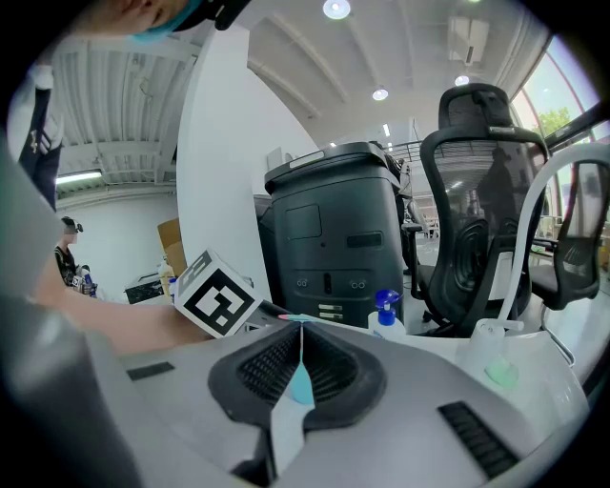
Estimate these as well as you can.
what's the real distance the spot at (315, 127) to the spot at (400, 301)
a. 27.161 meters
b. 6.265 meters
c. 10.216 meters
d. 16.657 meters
b
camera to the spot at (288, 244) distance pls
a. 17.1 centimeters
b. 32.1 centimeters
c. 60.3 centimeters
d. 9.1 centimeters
c
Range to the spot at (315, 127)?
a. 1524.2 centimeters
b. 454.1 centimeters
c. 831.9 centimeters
b
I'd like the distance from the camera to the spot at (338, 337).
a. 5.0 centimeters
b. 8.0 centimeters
b
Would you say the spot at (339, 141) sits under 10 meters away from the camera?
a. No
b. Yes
b
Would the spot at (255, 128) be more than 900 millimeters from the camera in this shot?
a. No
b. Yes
b
